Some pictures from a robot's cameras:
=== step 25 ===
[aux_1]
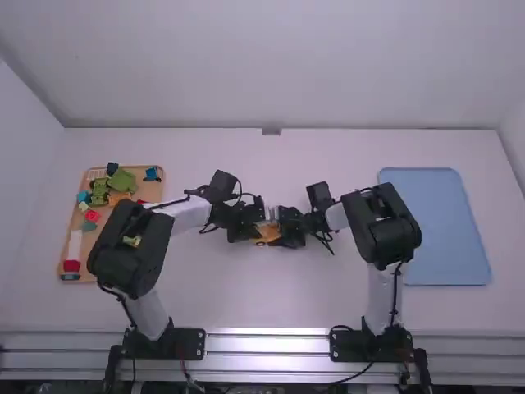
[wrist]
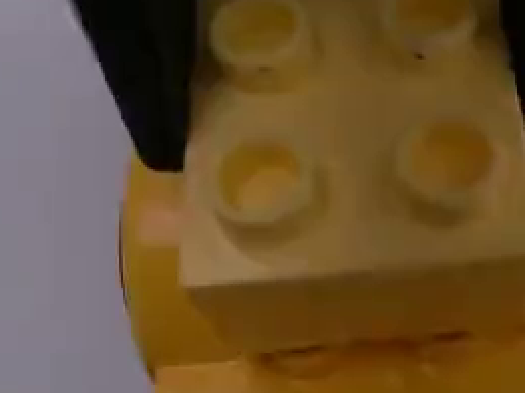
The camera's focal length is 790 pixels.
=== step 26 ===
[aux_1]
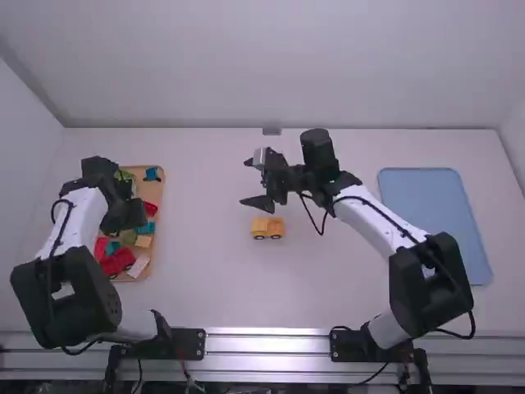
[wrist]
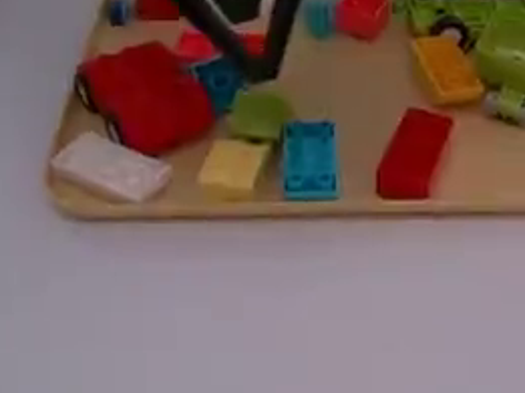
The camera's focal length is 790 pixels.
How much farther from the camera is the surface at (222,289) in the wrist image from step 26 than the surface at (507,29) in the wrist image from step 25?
14.2 inches.

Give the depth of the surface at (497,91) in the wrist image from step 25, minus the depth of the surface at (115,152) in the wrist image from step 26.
-16.5 inches.

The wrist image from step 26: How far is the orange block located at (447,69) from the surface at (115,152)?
Roughly 8.8 inches.

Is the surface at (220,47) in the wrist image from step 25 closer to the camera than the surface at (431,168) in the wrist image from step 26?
Yes.

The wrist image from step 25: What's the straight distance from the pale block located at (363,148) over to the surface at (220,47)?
Roughly 0.7 inches.

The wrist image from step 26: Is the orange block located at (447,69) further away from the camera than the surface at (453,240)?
Yes.

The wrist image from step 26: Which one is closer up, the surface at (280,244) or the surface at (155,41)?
The surface at (280,244).

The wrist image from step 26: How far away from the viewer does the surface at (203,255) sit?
Roughly 17.8 inches.

